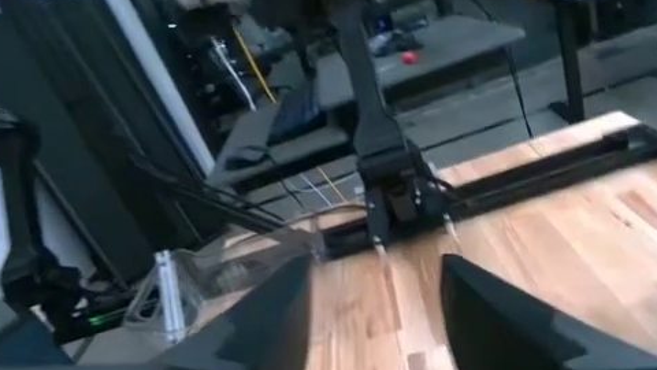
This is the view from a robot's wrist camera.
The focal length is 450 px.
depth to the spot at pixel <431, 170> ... 0.741 m
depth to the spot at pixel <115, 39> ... 2.857 m
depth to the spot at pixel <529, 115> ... 2.832 m
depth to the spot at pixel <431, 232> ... 0.657 m
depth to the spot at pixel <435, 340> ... 0.476 m
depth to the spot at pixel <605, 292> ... 0.448 m
